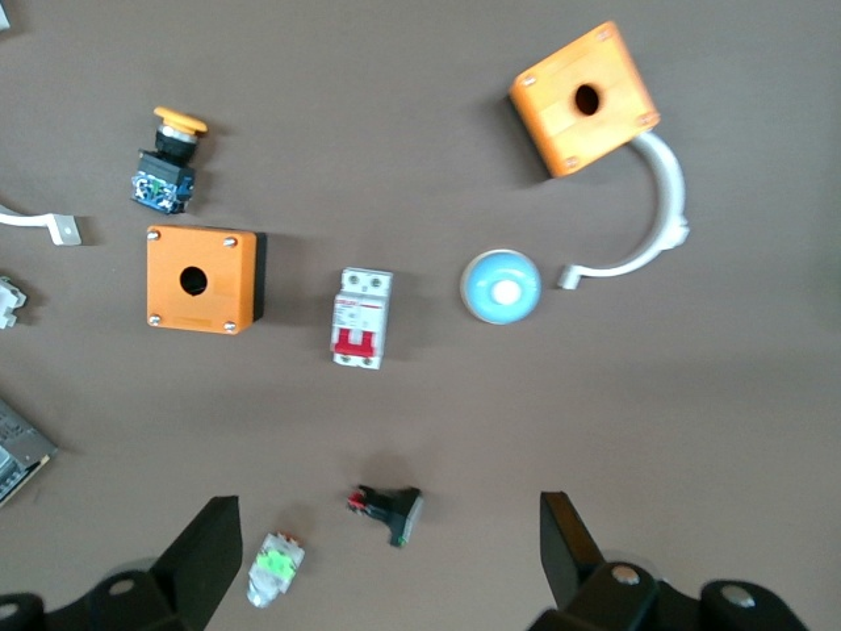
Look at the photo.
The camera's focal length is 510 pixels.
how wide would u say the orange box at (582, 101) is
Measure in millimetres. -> around 82 mm
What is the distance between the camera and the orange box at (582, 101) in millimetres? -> around 359 mm
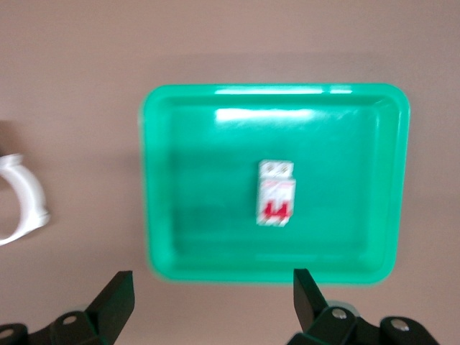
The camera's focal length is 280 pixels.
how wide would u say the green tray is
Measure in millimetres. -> around 337 mm
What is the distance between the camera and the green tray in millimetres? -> around 381 mm
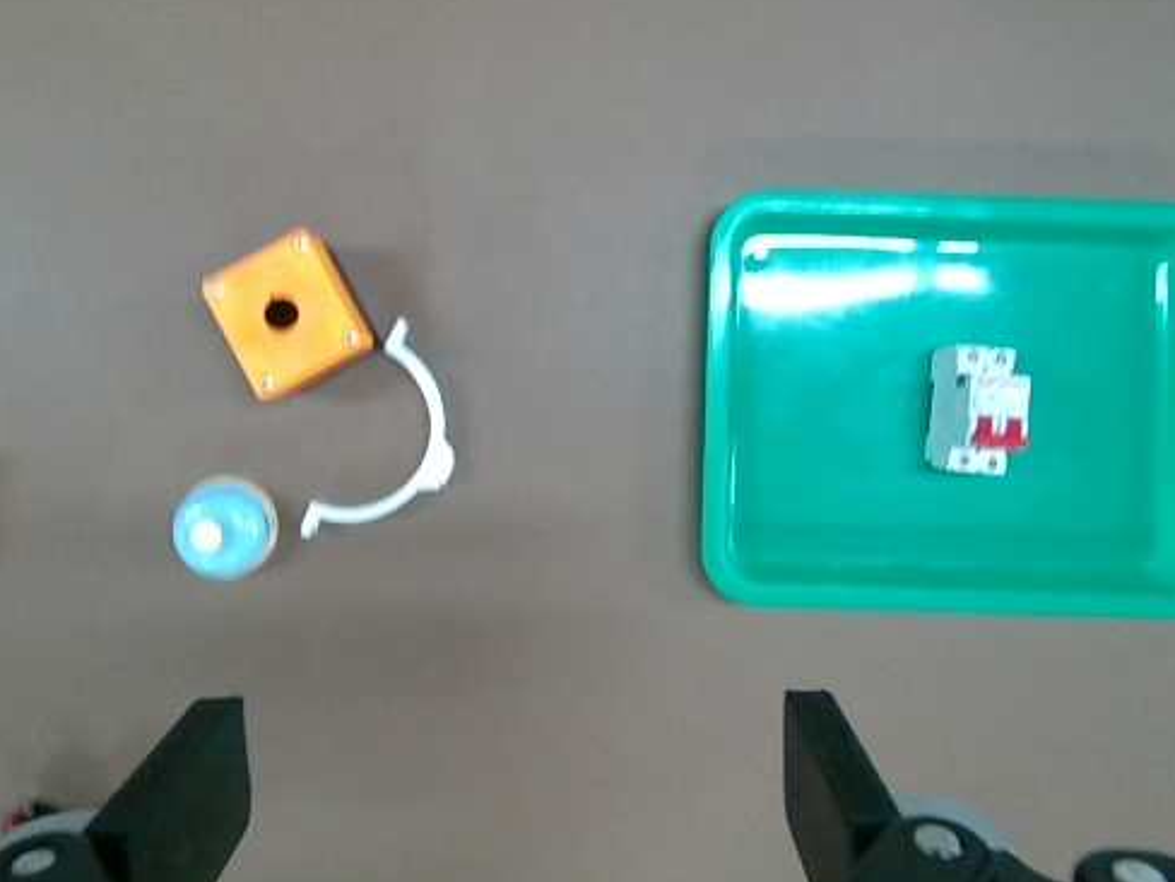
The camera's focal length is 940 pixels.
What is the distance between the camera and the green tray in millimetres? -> around 616 mm
